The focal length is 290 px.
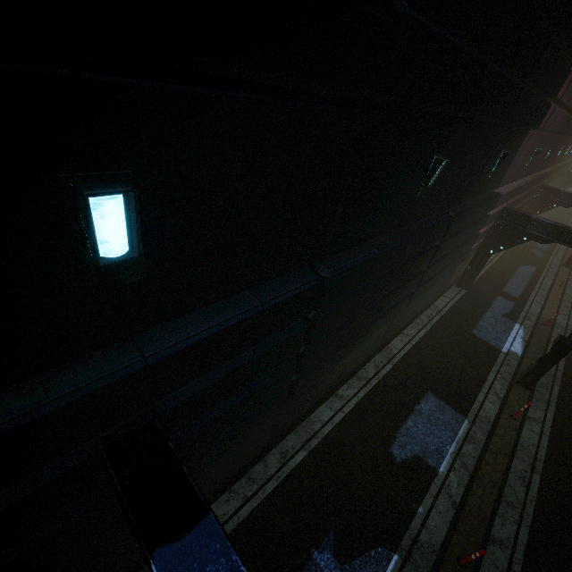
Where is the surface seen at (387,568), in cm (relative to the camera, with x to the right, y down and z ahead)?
(225, 627, 634)

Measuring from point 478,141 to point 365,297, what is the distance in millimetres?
4781

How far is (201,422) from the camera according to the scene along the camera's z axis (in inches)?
169

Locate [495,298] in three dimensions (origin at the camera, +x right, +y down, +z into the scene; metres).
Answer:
(12.25, 0.71, 16.72)

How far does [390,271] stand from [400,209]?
5.51 ft

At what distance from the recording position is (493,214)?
13.4 m

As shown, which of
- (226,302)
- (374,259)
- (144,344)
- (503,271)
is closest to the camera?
(144,344)

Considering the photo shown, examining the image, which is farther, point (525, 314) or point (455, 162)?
point (525, 314)

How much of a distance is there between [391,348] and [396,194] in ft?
27.3

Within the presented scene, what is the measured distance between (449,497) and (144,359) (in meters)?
9.07

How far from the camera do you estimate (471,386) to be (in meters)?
11.0

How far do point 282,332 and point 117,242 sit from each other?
3054mm

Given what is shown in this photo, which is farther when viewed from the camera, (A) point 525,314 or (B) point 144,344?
(A) point 525,314

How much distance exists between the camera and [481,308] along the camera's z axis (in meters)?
15.5

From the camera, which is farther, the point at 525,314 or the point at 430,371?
the point at 525,314

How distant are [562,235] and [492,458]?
35.3 feet

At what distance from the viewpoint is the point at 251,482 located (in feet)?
23.8

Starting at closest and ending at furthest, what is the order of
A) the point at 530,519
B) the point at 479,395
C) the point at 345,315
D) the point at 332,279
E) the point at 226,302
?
the point at 226,302
the point at 332,279
the point at 345,315
the point at 530,519
the point at 479,395

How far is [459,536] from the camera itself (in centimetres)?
702

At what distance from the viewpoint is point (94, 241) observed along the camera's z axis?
1969 millimetres

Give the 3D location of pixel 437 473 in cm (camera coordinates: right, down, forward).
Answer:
(433, 535, 817)

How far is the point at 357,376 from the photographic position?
1048 centimetres

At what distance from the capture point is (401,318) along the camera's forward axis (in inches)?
473
